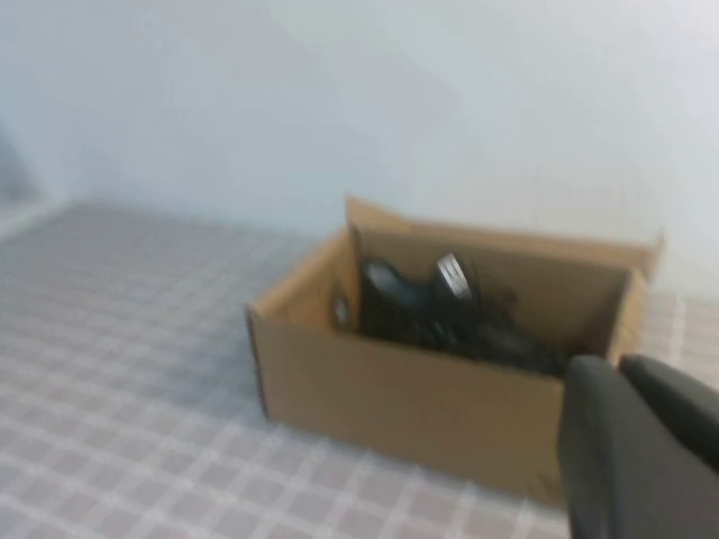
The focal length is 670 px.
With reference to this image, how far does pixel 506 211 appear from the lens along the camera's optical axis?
88.5cm

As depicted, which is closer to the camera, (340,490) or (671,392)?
(671,392)

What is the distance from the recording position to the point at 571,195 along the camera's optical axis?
83.3 centimetres

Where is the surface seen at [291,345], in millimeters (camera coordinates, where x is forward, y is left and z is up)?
(616, 54, -62)

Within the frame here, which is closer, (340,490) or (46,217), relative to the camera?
(340,490)

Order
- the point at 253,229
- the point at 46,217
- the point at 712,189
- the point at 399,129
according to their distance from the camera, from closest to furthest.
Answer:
the point at 712,189 < the point at 399,129 < the point at 253,229 < the point at 46,217

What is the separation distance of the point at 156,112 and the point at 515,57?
1.837 ft

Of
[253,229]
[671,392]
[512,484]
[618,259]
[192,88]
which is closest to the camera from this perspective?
[671,392]

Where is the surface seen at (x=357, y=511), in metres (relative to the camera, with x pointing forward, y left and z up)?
(0.562, -0.006, -0.194)

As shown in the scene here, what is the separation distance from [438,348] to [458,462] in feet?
0.44

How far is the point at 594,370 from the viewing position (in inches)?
4.28

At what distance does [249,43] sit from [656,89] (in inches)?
20.33

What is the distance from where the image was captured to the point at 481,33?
0.78 metres

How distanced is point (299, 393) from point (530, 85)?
0.44 m

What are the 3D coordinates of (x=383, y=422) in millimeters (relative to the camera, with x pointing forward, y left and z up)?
(608, -30, -131)

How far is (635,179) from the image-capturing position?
787 millimetres

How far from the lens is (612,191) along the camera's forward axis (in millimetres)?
806

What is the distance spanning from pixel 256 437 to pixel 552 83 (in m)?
0.51

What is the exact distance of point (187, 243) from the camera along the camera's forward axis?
1.06 m

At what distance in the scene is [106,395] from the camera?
28.45 inches

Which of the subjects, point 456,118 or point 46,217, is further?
point 46,217

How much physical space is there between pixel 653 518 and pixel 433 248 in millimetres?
676

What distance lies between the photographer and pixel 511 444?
1.801 ft
